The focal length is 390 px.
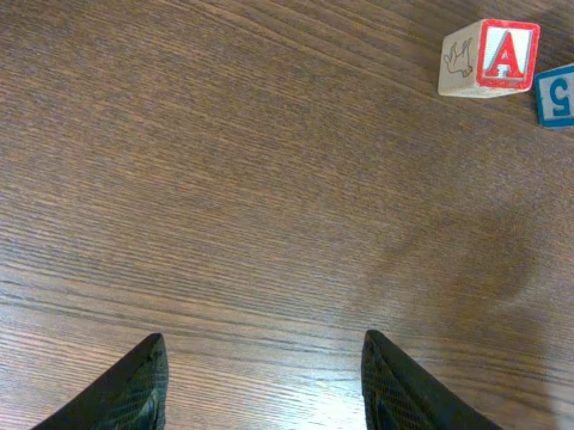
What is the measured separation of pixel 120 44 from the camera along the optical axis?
0.593 ft

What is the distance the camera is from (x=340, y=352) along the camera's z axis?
8.93 inches

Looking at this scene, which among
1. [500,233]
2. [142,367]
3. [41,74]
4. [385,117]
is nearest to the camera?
[142,367]

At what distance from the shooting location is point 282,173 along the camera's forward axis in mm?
205

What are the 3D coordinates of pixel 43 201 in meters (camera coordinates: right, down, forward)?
(-0.120, -0.007, 0.184)

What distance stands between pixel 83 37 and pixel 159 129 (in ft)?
0.178

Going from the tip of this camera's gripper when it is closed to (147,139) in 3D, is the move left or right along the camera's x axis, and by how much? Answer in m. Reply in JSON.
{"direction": "left", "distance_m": 0.063}

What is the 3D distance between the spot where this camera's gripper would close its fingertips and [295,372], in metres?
0.141

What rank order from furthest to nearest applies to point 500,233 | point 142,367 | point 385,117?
point 500,233, point 385,117, point 142,367

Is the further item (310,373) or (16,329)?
(310,373)

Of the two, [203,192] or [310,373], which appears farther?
[310,373]

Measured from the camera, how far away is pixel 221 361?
0.214m

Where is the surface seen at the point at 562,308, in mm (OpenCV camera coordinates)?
(174, 59, 252)

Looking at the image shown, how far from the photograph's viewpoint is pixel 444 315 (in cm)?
23.6

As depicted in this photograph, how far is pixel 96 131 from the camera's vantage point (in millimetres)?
184

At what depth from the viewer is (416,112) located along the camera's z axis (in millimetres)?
214

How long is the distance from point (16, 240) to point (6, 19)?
0.104 metres

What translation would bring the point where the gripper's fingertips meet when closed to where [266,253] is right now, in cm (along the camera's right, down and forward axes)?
(-0.6, -1.3, 11.5)

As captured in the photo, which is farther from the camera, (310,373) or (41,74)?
(310,373)

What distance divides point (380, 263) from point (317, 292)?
40 mm

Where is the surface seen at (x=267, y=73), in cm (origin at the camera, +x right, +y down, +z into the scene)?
(-1.0, -7.2, 19.6)

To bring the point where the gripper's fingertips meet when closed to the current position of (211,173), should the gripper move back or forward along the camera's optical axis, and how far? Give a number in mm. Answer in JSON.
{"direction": "forward", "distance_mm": 103}

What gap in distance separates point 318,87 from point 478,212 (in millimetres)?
118

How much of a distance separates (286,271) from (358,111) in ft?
0.308

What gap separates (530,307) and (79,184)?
0.888ft

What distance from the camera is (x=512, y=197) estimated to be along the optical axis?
0.763 ft

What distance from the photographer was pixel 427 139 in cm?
21.7
